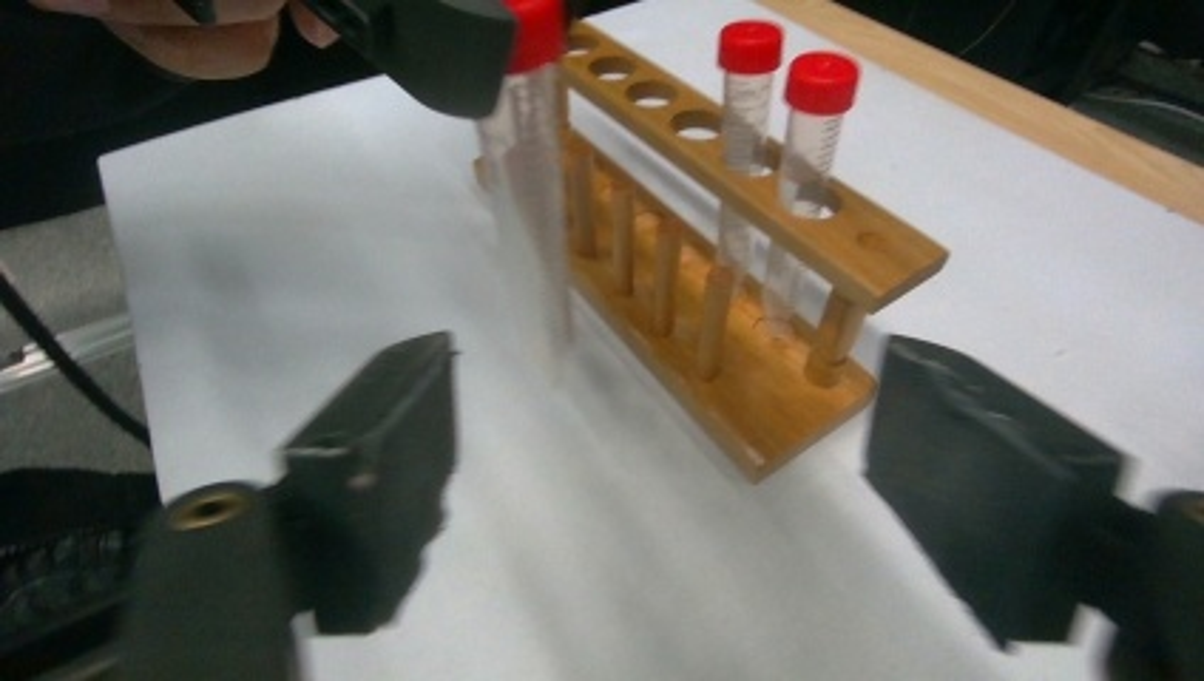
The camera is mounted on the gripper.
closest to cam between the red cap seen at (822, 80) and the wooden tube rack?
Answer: Comparing the red cap seen at (822, 80) with the wooden tube rack, the nearer to the camera is the red cap.
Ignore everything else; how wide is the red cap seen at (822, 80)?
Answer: The red cap seen at (822, 80) is roughly 1.9 cm across.
